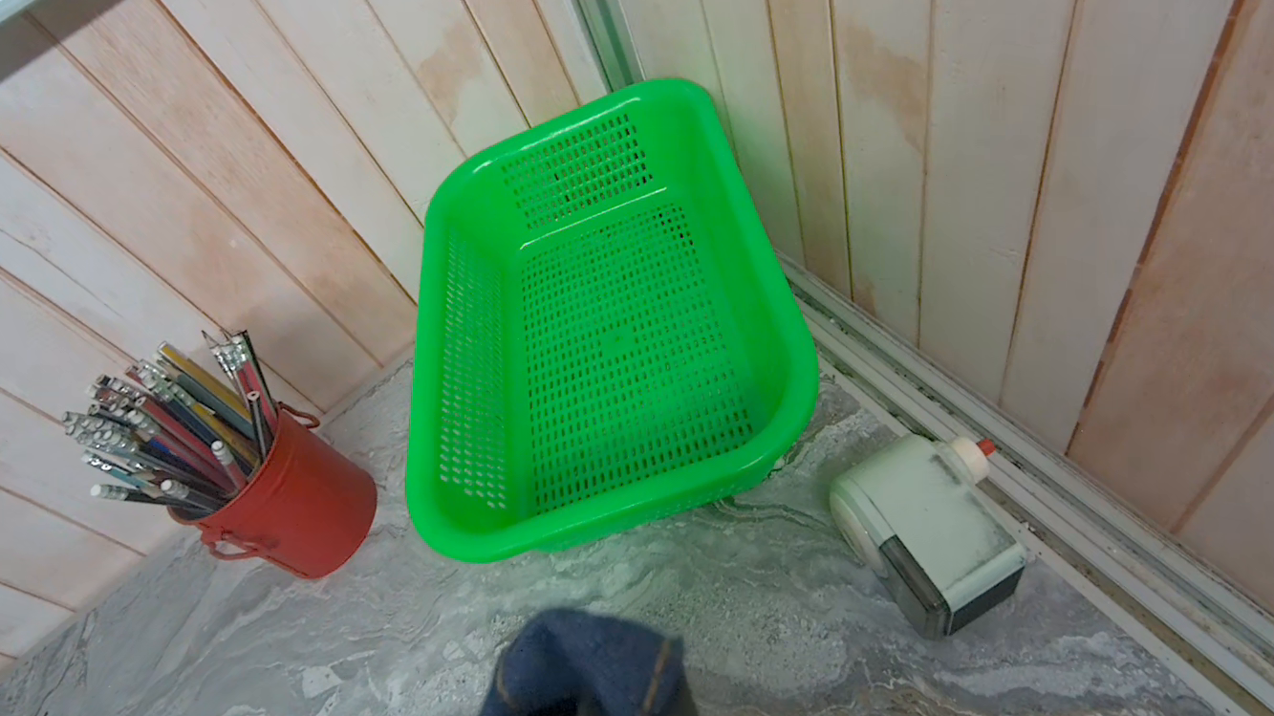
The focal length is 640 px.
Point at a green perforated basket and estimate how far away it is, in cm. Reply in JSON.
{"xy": [615, 352], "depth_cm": 54.2}
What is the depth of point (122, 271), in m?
0.505
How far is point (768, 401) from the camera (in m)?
0.448
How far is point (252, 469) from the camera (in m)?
0.461
